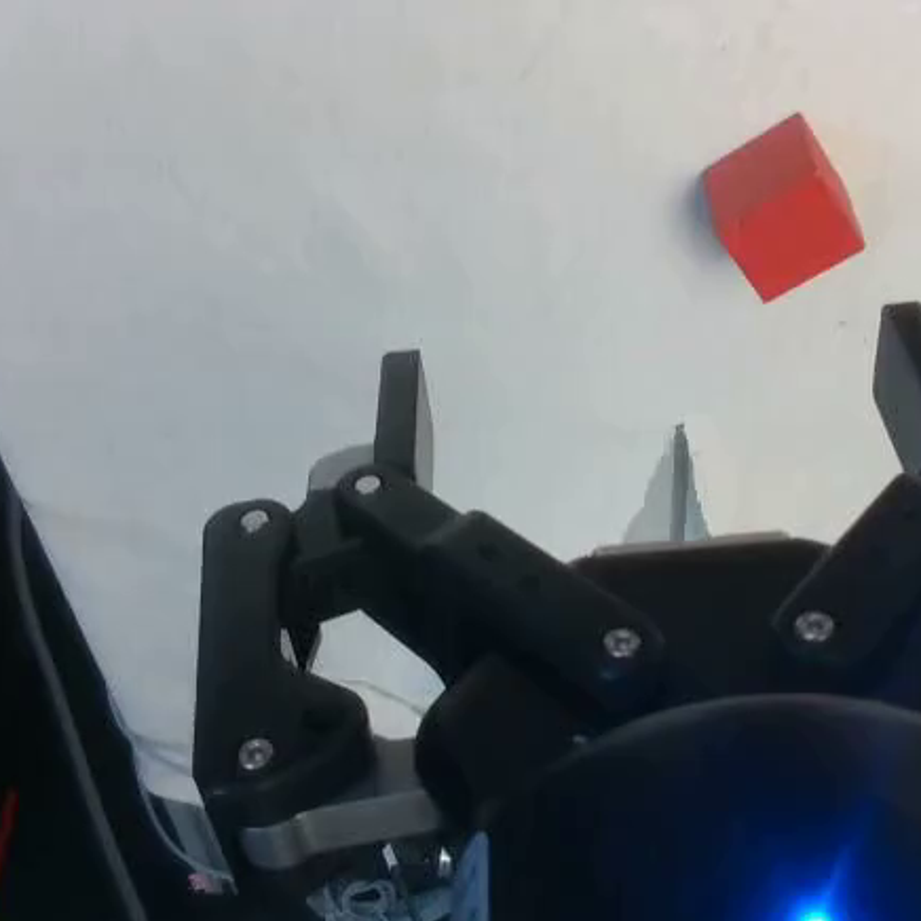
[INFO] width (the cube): 2.3 inches
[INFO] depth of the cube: 21.5 inches
